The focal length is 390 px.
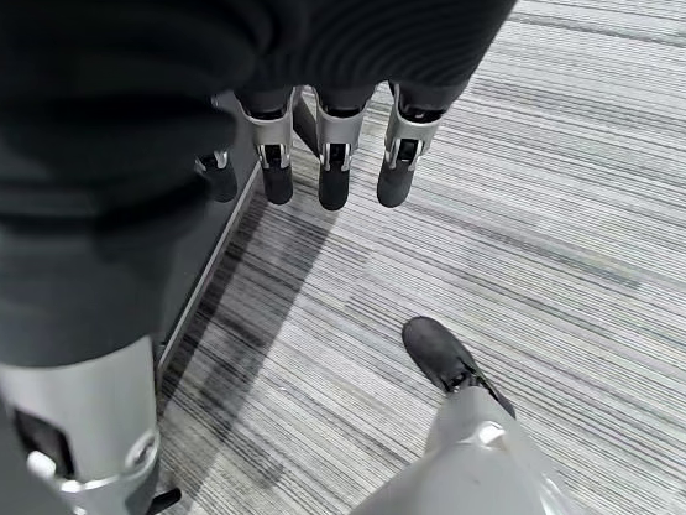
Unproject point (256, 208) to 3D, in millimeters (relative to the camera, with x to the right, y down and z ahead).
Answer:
(-157, -88, 705)

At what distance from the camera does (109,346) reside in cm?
6.6

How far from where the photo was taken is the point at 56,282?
5.6cm

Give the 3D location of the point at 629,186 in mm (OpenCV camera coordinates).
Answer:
(353, -86, 534)

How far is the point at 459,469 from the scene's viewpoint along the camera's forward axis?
20.0cm

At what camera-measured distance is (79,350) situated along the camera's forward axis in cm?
6.2

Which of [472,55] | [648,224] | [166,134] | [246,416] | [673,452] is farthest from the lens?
[246,416]

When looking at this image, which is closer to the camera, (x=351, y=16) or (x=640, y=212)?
(x=351, y=16)

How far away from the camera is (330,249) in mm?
641

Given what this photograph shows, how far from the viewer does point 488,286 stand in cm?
55.1

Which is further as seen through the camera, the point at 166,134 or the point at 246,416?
the point at 246,416

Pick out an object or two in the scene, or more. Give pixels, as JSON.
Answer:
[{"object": "grey striped floor", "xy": [570, 223]}]

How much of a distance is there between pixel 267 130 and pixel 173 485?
0.70 metres

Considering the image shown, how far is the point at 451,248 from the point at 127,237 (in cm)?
55.2

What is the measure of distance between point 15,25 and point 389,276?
1.864 ft

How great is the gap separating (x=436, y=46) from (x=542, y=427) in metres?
0.53

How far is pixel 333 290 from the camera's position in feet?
2.04

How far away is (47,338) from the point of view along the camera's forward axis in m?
0.06
